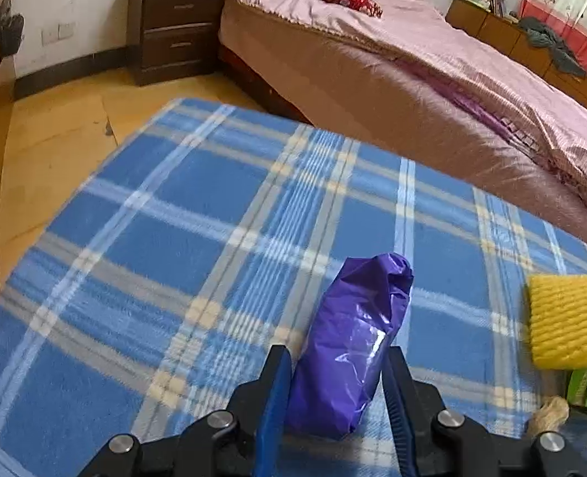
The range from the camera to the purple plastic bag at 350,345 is 11.1 cm.
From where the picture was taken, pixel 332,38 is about 95.6 cm away.
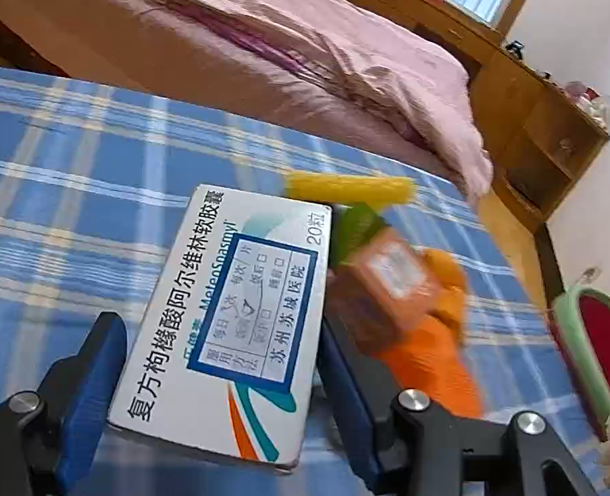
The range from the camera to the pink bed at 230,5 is 89.3 cm.
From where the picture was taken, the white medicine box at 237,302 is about 11.7 cm away.
